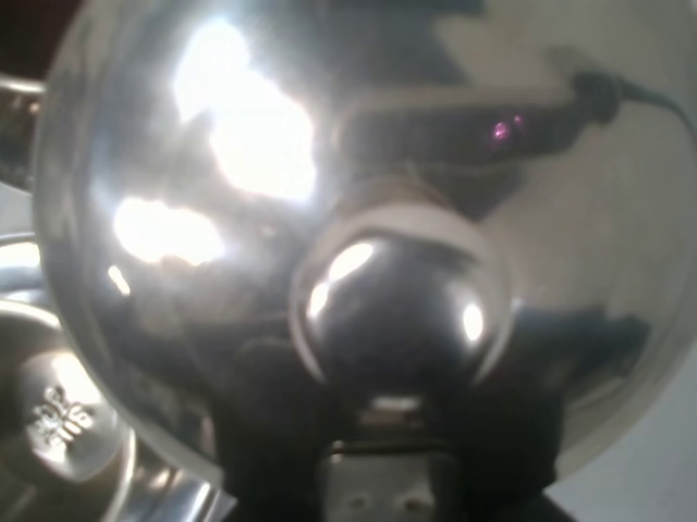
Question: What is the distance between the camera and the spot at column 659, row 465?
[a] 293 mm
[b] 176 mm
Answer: b

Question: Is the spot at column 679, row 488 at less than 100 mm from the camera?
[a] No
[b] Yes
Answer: a

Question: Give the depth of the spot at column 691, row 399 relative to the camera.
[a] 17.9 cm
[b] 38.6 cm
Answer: a

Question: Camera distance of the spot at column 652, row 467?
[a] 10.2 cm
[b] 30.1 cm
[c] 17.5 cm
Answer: c

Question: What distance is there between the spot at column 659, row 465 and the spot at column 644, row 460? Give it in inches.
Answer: 0.2 in

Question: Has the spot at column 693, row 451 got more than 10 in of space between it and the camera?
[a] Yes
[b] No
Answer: b

